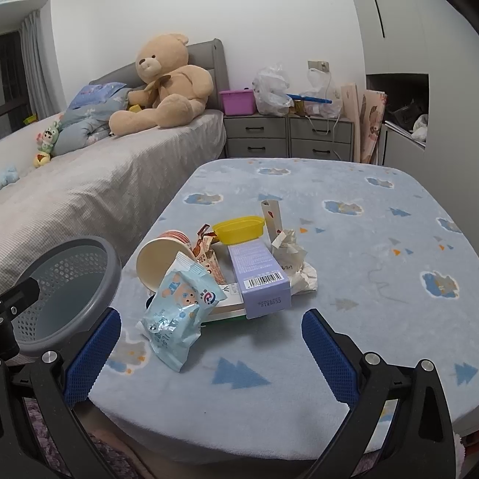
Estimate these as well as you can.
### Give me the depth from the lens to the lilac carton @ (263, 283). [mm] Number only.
193

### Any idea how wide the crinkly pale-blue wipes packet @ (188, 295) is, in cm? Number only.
5.3

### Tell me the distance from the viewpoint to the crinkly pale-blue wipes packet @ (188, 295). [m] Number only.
0.218

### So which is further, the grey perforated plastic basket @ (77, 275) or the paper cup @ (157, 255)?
grey perforated plastic basket

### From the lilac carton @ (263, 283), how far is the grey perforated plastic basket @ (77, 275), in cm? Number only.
43.7

